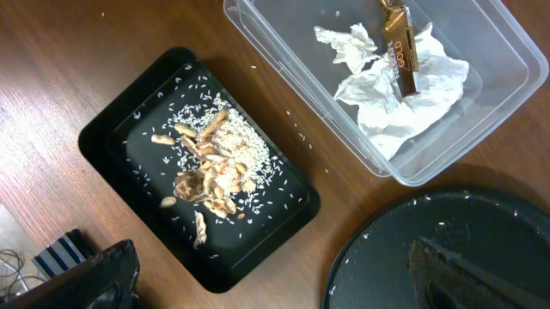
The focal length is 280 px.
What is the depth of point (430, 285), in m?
0.08
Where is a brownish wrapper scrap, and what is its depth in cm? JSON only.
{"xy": [398, 24], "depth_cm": 33.5}
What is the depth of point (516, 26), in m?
0.27
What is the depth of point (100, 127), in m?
0.35
